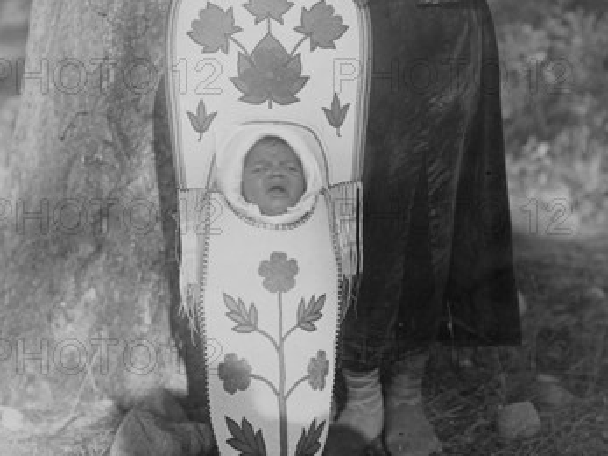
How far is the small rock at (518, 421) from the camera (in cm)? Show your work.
Opposite edges: (496, 421), (540, 421)
True size ≈ 11.9 cm
Size in pixels = 540 - 496 = 44 px
Focal length ≈ 1250 px
Depth = focal length * true size / size in pixels = 1250 * 11.9 / 44 = 338.1 cm
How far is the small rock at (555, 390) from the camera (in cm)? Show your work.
Opposite edges: (535, 395), (573, 395)
True size ≈ 10.8 cm
Size in pixels = 573 - 535 = 38 px
Depth = focal length * true size / size in pixels = 1250 * 10.8 / 38 = 355.3 cm
